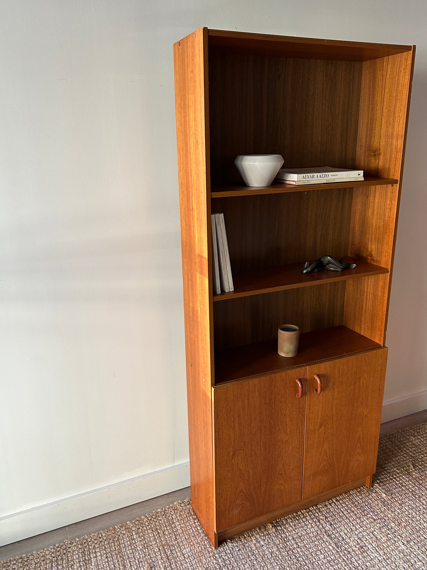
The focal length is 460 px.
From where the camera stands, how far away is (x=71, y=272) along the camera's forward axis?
166 cm

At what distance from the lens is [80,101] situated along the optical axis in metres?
1.52

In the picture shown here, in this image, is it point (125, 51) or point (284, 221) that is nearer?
point (125, 51)

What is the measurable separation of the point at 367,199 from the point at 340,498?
1311mm

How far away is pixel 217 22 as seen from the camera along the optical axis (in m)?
1.62

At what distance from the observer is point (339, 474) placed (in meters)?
1.99

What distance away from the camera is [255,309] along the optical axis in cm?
189

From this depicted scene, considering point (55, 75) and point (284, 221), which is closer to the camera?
point (55, 75)

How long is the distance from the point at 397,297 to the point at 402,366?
16.6 inches

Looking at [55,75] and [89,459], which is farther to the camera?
[89,459]

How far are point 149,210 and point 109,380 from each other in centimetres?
69

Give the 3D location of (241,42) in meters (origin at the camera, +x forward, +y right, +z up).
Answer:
(1.42, 0.09, 0.75)

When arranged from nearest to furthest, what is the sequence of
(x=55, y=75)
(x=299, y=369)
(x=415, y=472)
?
(x=55, y=75) < (x=299, y=369) < (x=415, y=472)

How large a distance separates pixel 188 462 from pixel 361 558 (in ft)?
2.58

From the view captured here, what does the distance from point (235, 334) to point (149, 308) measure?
37 cm

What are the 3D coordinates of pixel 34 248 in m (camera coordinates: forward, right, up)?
(1.59, -0.62, 0.13)

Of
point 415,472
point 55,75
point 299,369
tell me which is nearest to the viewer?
point 55,75

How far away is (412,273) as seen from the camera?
2365mm

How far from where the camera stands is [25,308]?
5.35ft

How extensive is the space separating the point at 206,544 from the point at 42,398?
86 centimetres

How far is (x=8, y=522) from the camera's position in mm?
1801

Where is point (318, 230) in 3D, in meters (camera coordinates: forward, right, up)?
(1.93, 0.44, 0.23)

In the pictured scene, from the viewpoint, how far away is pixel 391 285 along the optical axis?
2279mm
